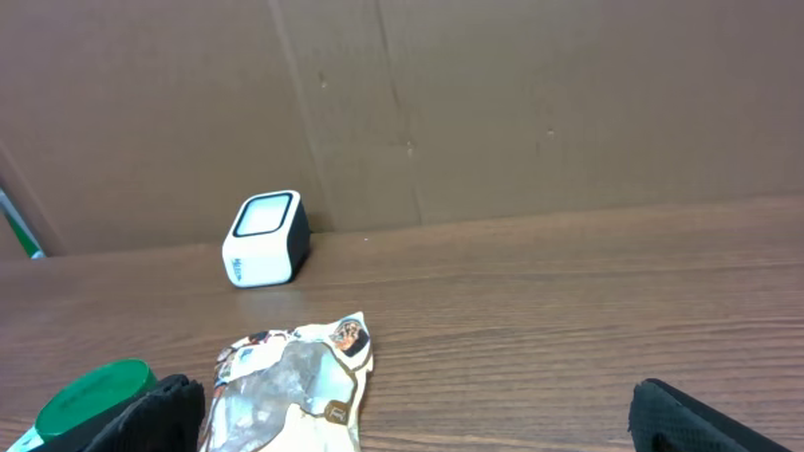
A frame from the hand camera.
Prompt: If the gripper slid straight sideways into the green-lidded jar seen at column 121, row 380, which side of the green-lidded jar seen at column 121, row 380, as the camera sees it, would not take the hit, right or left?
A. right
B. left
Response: B.

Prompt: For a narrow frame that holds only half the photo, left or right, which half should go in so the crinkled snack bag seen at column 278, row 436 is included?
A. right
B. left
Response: B.

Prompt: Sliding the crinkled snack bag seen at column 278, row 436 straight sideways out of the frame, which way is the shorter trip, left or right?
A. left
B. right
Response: A.

